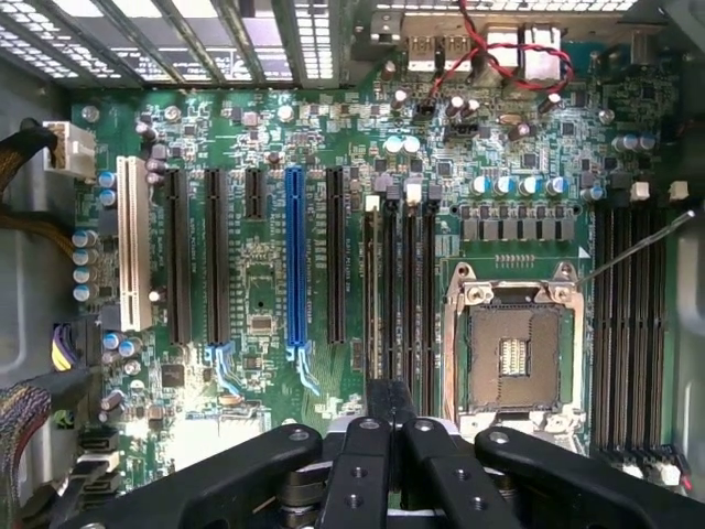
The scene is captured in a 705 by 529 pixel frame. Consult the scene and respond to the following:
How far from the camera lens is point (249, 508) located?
0.296 ft

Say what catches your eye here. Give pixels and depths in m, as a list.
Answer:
- blue socket (294,259): 0.218 m
- CPU socket (512,353): 0.231 m

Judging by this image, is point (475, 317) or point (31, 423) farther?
point (475, 317)

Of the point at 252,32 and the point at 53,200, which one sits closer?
the point at 252,32

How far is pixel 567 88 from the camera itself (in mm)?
227

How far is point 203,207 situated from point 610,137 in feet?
0.716

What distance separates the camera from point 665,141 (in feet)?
0.754

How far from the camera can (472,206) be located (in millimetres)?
228

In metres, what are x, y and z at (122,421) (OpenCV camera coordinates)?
(-0.120, 0.080, 0.226)

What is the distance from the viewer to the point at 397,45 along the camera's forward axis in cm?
21.0

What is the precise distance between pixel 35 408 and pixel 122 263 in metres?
0.076

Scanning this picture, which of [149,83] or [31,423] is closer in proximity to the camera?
[31,423]

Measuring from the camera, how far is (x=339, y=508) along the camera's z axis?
0.242ft

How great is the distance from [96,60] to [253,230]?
10.2cm

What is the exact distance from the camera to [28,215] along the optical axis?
0.637 ft

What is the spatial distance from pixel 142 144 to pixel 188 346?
10.6cm

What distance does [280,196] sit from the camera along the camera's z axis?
0.225 m

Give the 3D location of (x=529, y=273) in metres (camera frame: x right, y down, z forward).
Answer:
(0.095, 0.002, 0.230)
